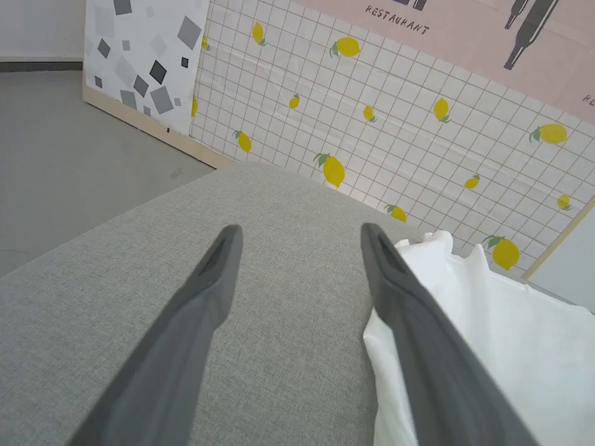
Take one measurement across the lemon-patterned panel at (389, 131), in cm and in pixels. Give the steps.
Physical span ≈ 126.7 cm
Opposite edges: (201, 52), (579, 211)
Span in the image = √((579 - 201)² + (211 - 52)²) = 410 px
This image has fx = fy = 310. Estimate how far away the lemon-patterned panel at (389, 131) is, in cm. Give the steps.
Depth = focal length × physical span / span in the image = 310 × 126.7 / 410 = 95.8 cm
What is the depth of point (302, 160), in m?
1.074
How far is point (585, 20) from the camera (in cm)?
67.2
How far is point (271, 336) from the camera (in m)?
0.241
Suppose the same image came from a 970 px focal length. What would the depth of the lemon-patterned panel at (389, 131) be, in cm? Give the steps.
Depth = focal length × physical span / span in the image = 970 × 126.7 / 410 = 299.8 cm
